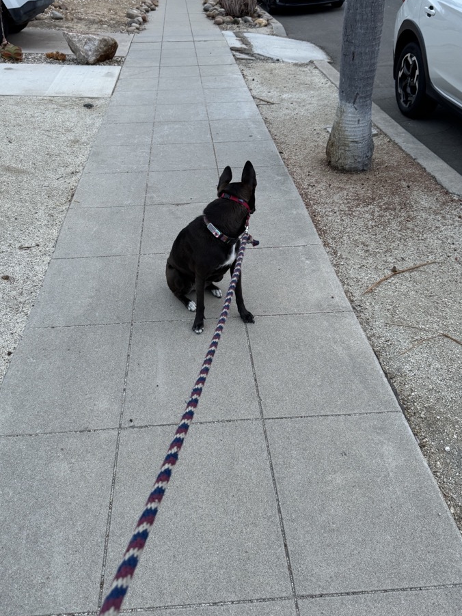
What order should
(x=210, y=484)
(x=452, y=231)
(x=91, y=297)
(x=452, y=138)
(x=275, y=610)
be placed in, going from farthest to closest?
(x=452, y=138) → (x=452, y=231) → (x=91, y=297) → (x=210, y=484) → (x=275, y=610)

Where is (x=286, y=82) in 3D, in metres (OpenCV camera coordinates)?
(0.94, -3.79, 9.37)

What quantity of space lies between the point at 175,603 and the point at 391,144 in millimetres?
6063

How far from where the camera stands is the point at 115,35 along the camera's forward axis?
12.6m

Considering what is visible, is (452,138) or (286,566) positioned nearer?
(286,566)

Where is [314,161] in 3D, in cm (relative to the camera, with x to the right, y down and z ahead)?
(97, -172, 657)

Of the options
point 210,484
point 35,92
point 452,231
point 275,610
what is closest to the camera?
point 275,610

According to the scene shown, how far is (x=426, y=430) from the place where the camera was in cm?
314

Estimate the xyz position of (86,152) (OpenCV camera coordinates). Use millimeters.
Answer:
(-1767, -1902, 6789)

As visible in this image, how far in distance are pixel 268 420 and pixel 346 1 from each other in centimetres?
441

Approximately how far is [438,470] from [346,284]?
6.03ft

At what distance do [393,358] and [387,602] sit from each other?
166cm

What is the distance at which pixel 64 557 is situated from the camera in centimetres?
246

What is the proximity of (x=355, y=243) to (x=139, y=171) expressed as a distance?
2.64 meters

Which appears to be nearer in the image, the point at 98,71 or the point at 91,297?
the point at 91,297

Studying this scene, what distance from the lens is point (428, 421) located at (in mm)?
3195

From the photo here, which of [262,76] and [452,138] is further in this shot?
[262,76]

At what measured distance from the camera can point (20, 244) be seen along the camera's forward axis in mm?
4956

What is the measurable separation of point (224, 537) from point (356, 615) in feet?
2.04

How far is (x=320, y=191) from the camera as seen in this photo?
232 inches

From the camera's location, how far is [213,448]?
2990 mm

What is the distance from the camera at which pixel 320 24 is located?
13.7 m

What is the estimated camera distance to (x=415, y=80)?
722 cm
